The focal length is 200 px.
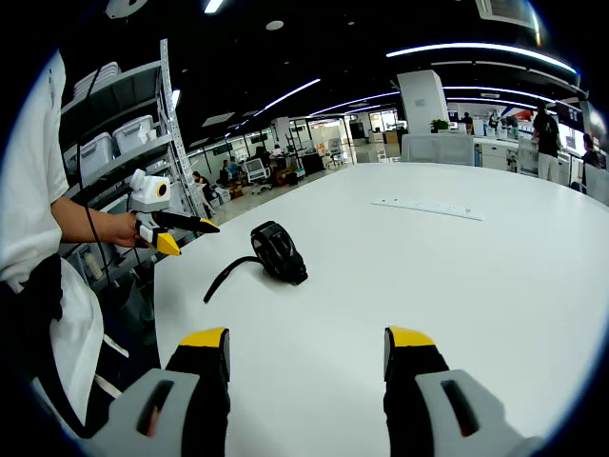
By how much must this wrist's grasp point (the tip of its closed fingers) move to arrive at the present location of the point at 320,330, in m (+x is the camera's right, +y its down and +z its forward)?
(0.009, 0.047, 0.086)

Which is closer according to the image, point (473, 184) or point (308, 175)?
point (473, 184)

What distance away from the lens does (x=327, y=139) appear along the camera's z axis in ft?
16.469

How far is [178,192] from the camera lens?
1072mm

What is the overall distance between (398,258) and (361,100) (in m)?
5.753

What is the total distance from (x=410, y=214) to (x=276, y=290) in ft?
1.061

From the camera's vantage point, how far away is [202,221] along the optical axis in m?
0.339

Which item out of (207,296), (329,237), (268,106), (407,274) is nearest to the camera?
(407,274)

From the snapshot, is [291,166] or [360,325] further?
[291,166]

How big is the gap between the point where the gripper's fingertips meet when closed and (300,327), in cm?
10.8

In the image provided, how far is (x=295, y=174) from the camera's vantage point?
14.952ft

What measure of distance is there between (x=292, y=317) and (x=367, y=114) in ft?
19.218

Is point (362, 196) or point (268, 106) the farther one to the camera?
point (268, 106)

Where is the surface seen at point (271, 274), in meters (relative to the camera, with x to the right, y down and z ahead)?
(-0.062, 0.067, 0.331)

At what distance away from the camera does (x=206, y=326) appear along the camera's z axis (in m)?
0.250

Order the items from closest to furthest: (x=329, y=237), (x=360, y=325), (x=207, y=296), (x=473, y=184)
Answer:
(x=360, y=325), (x=207, y=296), (x=329, y=237), (x=473, y=184)

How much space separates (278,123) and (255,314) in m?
5.705

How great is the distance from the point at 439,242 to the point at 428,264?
0.065m

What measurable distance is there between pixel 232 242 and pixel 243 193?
4.759 metres

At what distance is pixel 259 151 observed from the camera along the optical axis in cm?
504.9

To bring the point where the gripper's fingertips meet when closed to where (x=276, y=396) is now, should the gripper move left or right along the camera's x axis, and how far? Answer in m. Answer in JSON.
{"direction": "left", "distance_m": 0.035}

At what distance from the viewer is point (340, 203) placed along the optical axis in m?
0.571

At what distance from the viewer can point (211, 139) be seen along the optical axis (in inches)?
189.24

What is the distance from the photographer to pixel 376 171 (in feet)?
2.780

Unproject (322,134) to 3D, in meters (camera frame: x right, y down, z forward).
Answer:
(0.372, -2.721, 4.988)

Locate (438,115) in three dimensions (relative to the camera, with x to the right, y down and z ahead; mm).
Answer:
(2992, -2752, 3320)

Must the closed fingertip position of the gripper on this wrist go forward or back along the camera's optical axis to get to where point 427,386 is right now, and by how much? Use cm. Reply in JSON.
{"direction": "back", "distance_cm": 8.4}
